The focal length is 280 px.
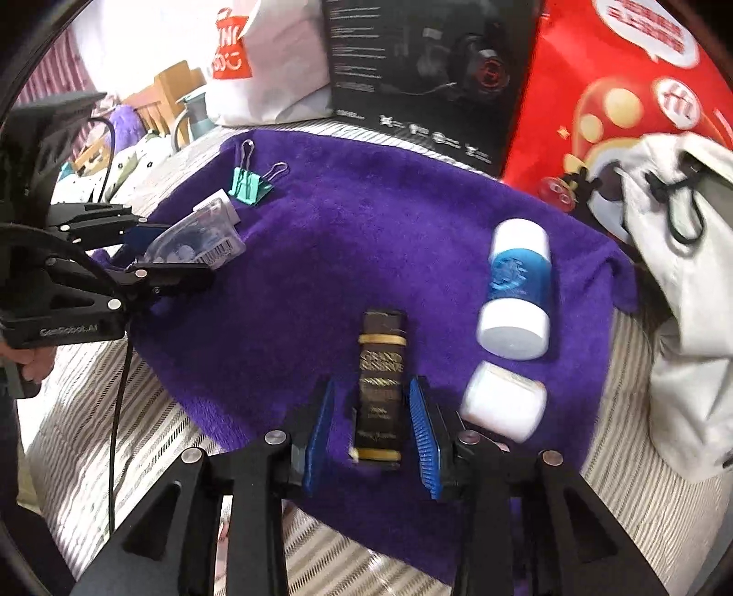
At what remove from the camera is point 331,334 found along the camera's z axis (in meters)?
0.152

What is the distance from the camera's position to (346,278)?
0.169 metres

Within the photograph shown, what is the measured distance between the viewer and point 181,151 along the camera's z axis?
1.045ft

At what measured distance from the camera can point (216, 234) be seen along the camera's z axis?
5.92 inches

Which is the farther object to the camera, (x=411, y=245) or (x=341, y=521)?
(x=411, y=245)

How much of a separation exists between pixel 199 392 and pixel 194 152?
0.366 meters

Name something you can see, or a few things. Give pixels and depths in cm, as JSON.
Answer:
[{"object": "dark brown box", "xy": [380, 390], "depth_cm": 12.7}, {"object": "white bottle", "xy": [515, 289], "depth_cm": 12.2}]

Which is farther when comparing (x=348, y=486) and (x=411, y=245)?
(x=411, y=245)

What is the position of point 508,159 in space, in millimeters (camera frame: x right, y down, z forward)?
(120, -135, 202)

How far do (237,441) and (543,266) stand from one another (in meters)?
0.183

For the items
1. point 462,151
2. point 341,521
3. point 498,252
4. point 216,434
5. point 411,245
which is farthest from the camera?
point 462,151

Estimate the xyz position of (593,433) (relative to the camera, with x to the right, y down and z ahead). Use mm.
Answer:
(99, 54, 88)

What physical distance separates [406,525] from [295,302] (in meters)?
0.134

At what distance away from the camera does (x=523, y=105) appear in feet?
0.493

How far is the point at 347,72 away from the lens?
0.720ft

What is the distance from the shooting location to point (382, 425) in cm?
11.9

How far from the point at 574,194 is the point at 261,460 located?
0.246 metres

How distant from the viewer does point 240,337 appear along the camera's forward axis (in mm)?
154
